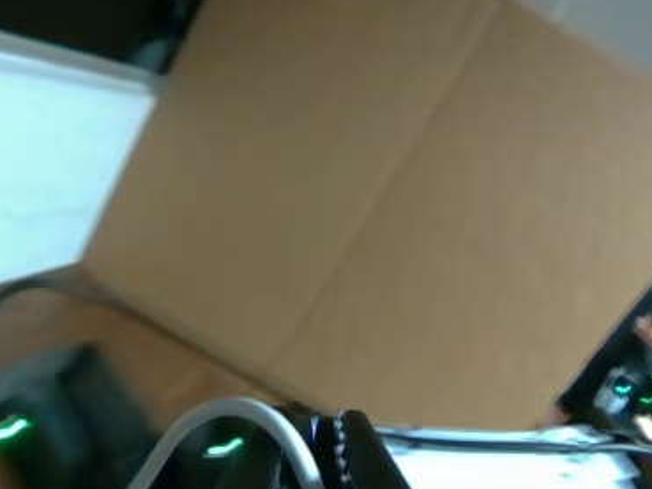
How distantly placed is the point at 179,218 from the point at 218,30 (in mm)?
326

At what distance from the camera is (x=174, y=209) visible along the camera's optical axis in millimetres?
1016

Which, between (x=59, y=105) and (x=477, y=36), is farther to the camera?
(x=477, y=36)

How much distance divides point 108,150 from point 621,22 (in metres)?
2.695

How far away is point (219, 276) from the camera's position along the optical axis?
1011 mm

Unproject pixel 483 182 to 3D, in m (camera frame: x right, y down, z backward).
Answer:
(0.240, -0.095, -0.883)

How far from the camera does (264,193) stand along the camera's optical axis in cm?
97.1

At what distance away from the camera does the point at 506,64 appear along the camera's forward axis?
0.847 metres

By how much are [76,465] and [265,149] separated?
0.728 metres

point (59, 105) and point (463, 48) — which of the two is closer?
point (59, 105)

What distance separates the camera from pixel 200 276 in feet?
3.351

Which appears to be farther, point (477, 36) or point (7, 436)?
point (477, 36)

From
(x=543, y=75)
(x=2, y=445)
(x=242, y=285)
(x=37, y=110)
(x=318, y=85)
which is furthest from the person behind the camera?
(x=242, y=285)

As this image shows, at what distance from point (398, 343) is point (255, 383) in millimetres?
270

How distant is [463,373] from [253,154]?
0.500m

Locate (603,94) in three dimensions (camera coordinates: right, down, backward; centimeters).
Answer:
(39.5, -21.4, -82.1)

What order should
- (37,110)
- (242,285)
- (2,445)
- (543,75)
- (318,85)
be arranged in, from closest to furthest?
(2,445)
(37,110)
(543,75)
(318,85)
(242,285)

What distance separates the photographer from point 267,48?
0.931 m

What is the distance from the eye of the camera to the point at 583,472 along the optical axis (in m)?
0.303

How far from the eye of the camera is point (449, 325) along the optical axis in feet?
3.050

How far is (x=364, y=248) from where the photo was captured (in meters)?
0.943

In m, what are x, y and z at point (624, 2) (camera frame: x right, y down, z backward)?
(1.427, -1.159, -2.744)

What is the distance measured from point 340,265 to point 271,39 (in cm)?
38.6
